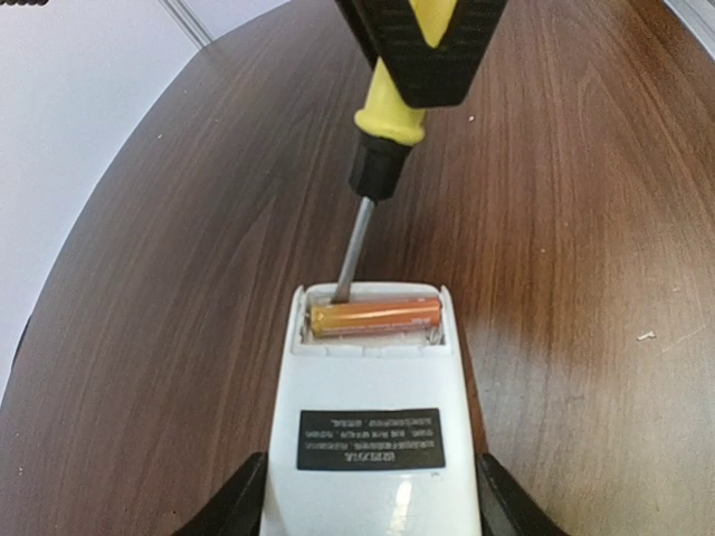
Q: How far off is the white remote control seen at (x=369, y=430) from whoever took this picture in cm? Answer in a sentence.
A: In camera coordinates, the white remote control seen at (x=369, y=430) has a depth of 8.9 cm.
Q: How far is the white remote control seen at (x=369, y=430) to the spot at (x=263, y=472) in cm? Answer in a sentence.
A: The estimated distance from the spot at (x=263, y=472) to the white remote control seen at (x=369, y=430) is 2.9 cm.
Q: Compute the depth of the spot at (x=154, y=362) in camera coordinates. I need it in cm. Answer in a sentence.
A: The z-distance from the camera to the spot at (x=154, y=362) is 19.5 cm.
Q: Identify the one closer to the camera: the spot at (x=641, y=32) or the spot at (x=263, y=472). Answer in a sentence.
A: Between the spot at (x=641, y=32) and the spot at (x=263, y=472), the one more in the foreground is the spot at (x=263, y=472).
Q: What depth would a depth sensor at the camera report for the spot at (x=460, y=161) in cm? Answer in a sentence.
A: From the viewpoint of this photo, the spot at (x=460, y=161) is 16.9 cm away.
